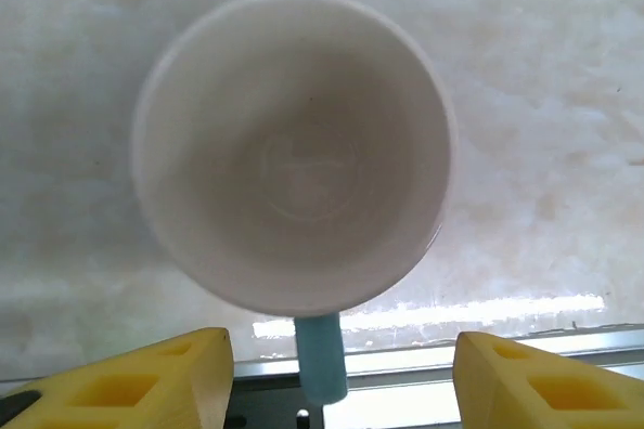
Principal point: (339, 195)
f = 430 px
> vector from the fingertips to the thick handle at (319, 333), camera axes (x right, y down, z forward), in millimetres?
(-6, 3, 21)
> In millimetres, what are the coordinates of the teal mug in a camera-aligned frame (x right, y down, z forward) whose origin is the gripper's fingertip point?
(-22, -66, 107)
